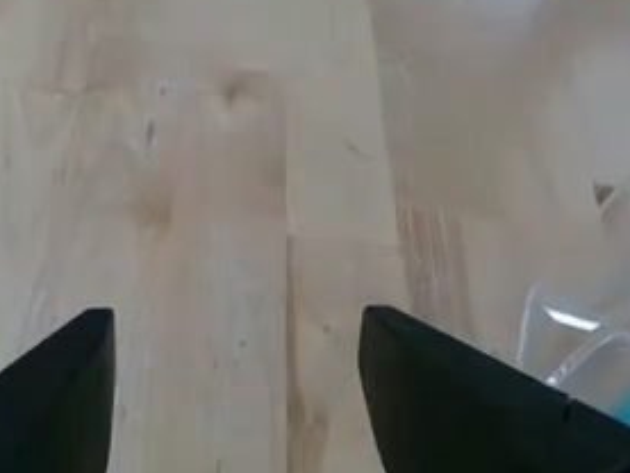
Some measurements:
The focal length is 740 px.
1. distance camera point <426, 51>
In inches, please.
The camera is 15.8 in from point <426, 51>.
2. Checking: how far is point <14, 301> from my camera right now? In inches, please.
That's 9.9 in.
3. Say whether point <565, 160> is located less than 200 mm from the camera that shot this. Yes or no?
no
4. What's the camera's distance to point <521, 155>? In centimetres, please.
The depth is 36.9 cm.
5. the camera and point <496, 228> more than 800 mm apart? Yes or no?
no
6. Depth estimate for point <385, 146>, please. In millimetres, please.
Point <385, 146> sits about 350 mm away.
